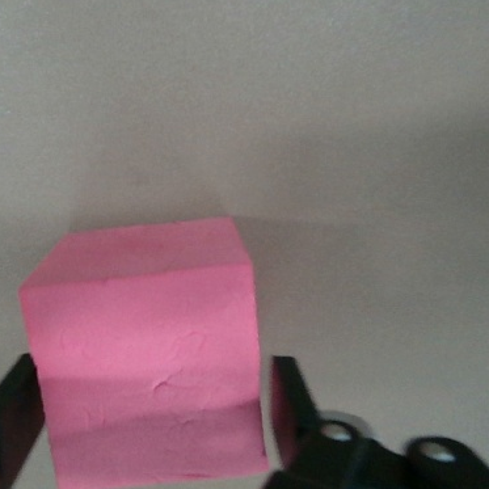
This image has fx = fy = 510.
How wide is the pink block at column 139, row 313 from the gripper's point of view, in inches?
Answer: 2.2
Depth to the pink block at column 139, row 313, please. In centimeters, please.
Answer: 12.7
